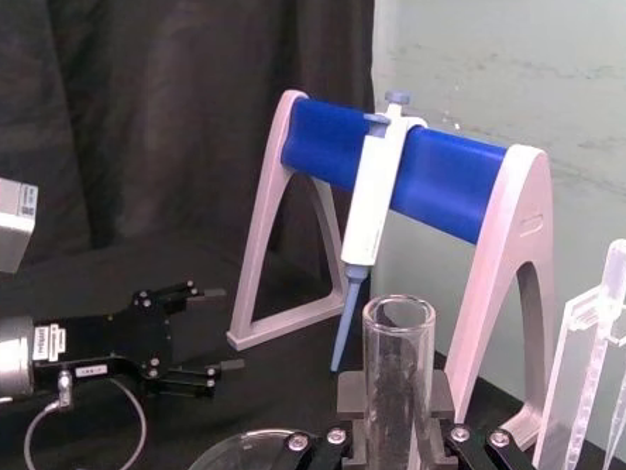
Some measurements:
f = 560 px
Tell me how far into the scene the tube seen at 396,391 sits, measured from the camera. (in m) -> 0.138 meters
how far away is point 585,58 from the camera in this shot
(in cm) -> 68.6 centimeters
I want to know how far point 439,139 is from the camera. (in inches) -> 16.2 inches
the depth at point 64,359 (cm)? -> 41.4 centimeters
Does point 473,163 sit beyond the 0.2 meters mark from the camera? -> yes
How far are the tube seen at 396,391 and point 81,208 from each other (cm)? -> 76.8 centimeters
